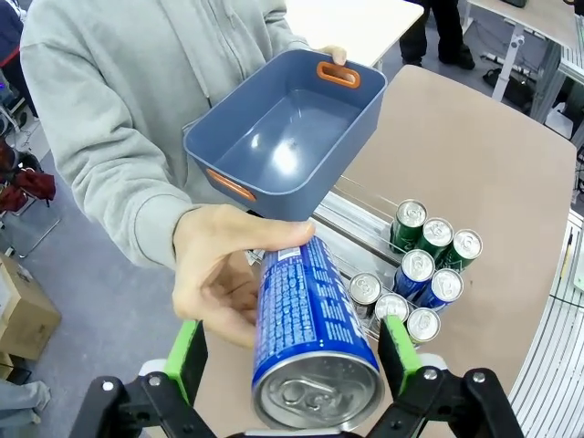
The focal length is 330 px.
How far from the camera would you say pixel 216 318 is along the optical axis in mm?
214

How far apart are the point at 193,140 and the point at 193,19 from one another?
0.626 feet

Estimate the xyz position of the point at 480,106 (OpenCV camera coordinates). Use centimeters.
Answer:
(53.5, -32.9, 79.4)

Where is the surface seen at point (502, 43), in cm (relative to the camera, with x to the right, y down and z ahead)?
(195.9, -166.9, 230.6)

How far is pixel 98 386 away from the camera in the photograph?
0.085 meters

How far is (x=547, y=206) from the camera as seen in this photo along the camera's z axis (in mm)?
628

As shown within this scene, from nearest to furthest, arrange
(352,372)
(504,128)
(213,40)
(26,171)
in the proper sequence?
(352,372), (213,40), (504,128), (26,171)

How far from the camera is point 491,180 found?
0.681m

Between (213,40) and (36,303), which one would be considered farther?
(36,303)

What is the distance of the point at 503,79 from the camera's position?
144.5cm

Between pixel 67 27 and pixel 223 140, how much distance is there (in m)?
0.299

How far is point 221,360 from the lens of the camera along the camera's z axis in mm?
582

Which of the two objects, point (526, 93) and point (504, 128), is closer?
point (504, 128)

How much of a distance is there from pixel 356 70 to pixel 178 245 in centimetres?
39.8

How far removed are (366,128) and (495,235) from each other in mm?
401

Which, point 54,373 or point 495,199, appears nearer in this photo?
point 495,199

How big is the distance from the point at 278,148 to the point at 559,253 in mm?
663

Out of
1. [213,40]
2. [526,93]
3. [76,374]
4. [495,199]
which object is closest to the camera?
[213,40]

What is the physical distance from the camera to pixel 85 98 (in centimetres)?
34.2

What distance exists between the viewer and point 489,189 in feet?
2.203

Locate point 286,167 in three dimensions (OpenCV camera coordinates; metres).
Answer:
(-0.011, -0.084, 0.508)

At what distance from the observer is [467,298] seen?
570 millimetres

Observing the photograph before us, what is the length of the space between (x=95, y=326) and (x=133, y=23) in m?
1.733
